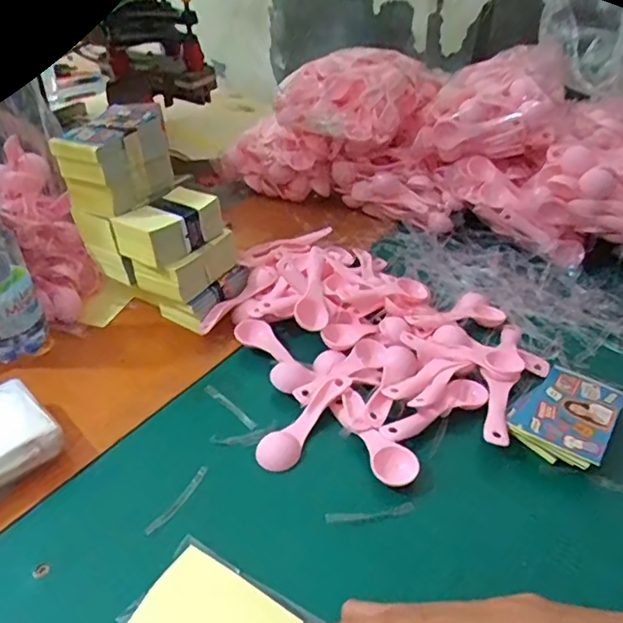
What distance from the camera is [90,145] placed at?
1.670 feet

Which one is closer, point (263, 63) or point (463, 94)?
point (463, 94)

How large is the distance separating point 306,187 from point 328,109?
13.5cm

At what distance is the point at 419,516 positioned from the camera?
42.7 cm

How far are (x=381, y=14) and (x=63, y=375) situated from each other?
4.188 feet

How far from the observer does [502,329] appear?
585 millimetres

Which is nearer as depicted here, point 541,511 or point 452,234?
point 541,511

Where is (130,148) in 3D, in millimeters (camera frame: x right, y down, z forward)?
(-178, -160, 547)

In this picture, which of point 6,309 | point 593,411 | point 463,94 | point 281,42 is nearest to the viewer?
point 593,411

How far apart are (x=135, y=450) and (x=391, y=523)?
218 mm

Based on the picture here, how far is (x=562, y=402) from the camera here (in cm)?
46.3

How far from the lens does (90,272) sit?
625 millimetres

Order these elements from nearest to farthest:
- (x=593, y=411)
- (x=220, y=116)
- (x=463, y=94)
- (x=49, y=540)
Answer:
(x=49, y=540) < (x=593, y=411) < (x=463, y=94) < (x=220, y=116)

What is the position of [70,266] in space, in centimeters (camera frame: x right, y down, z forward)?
(-26.1, -4.9, 60.0)

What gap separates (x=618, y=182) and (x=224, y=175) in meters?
0.533

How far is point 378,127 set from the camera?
2.313 ft

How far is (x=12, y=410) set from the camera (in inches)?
17.65

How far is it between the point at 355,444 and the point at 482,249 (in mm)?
355

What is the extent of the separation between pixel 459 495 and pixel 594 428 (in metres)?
0.119

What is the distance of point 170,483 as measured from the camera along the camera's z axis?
444 mm

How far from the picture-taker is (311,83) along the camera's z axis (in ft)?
2.379

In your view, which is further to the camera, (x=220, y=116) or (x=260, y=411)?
(x=220, y=116)

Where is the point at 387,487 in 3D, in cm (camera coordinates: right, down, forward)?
(5.9, 13.6, 43.0)
